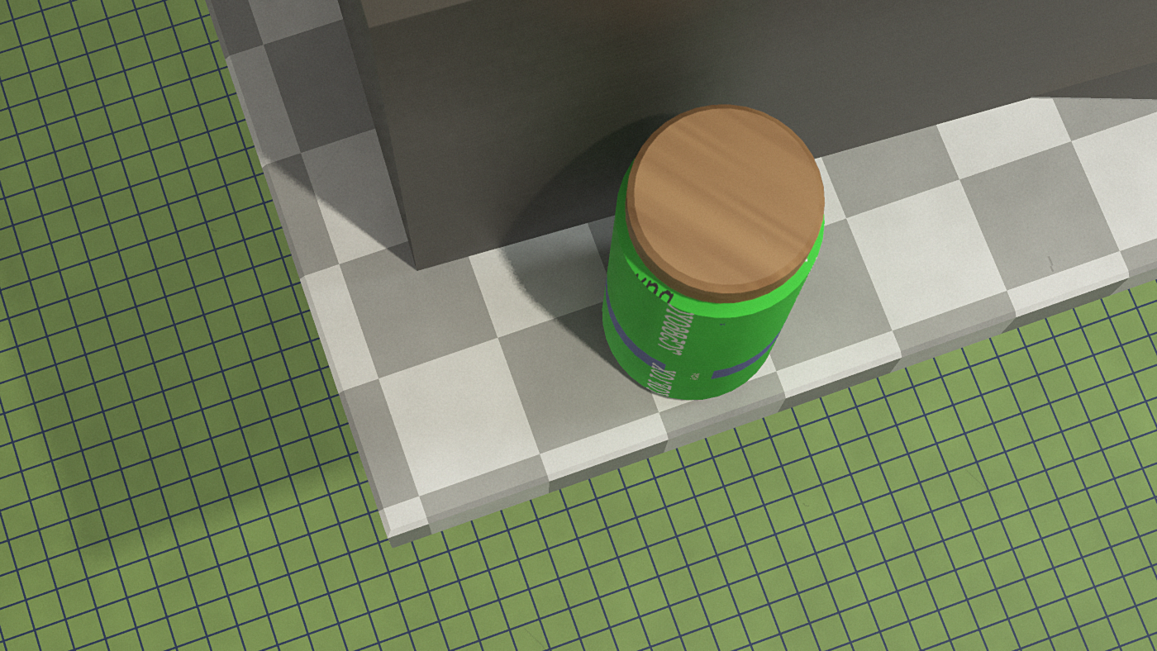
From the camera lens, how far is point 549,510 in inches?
64.63

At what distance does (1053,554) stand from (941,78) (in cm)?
103.3

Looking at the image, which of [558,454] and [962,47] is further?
[558,454]

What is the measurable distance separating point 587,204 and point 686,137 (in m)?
0.121

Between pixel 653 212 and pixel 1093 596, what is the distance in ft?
3.803

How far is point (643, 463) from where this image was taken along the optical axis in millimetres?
1653

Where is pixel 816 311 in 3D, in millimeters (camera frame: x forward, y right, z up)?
(713, 84, 5)

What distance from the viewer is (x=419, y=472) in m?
0.695

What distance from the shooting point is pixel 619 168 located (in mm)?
670

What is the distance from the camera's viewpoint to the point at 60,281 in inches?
66.12

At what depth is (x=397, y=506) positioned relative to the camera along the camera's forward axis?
27.25 inches

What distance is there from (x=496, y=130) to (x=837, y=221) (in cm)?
17.1

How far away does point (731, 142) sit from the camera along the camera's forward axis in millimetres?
580

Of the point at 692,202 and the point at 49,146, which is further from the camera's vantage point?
the point at 49,146

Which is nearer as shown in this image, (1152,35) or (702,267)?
(702,267)

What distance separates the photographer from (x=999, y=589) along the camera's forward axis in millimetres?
1634

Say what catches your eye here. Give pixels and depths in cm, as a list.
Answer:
- jar (710, 249): 57.2 cm

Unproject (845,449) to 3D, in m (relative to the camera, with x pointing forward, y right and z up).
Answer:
(1.660, 0.220, -0.102)
